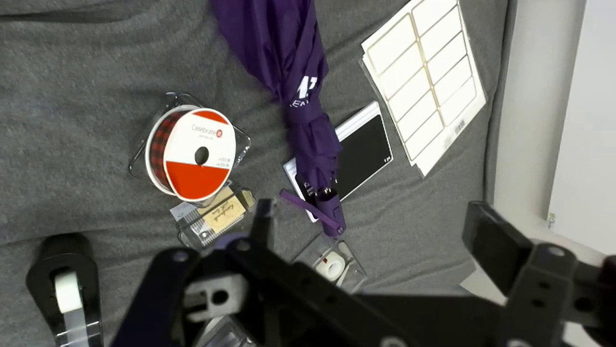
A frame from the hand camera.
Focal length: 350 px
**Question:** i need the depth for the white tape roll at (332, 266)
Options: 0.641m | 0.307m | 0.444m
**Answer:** 0.641m

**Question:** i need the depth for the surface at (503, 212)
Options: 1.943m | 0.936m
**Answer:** 0.936m

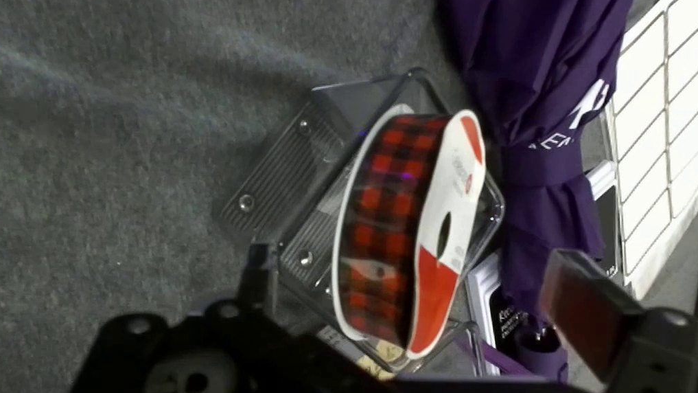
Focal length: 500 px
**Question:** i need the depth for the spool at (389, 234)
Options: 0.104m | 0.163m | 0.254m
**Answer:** 0.163m

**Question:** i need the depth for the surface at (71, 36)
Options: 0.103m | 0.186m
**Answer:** 0.186m

